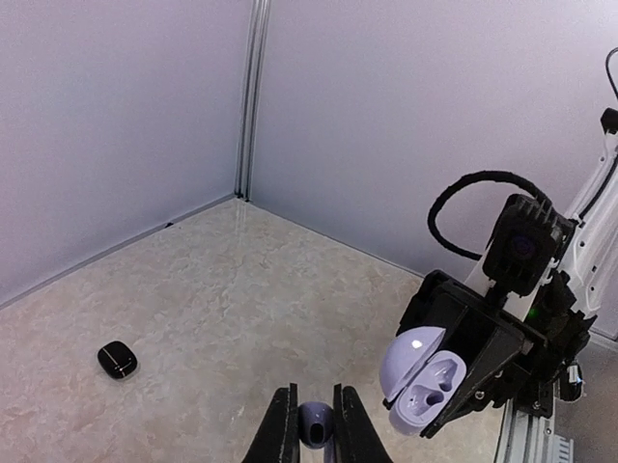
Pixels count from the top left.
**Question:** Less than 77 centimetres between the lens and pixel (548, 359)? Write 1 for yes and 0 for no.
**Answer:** 1

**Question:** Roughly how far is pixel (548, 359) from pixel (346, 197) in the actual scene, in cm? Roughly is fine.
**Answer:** about 54 centimetres

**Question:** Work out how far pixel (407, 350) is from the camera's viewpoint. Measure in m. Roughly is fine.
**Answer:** about 0.15 metres

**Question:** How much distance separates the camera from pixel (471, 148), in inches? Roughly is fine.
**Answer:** about 23 inches

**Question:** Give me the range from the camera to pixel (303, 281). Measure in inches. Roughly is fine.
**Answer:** about 24 inches

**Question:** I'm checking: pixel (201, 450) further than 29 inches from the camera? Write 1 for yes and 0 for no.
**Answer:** 0

